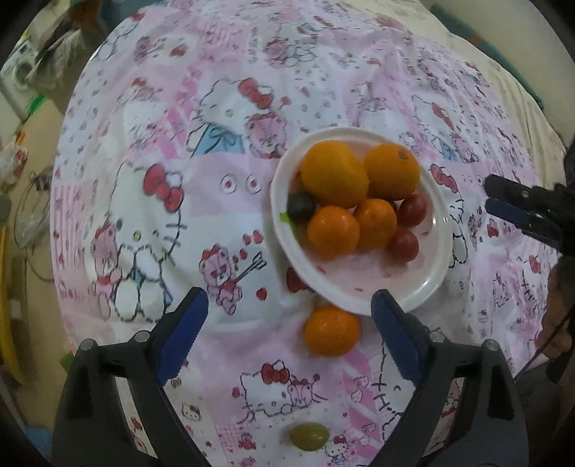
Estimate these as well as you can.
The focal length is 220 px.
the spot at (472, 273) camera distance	20.9 centimetres
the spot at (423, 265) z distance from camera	19.6 centimetres
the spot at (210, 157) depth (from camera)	18.6 centimetres
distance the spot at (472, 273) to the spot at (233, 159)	31.3 centimetres
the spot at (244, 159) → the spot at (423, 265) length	20.6 centimetres
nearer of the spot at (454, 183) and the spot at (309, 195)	the spot at (309, 195)
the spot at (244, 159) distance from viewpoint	19.5 centimetres
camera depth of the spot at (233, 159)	19.1 centimetres
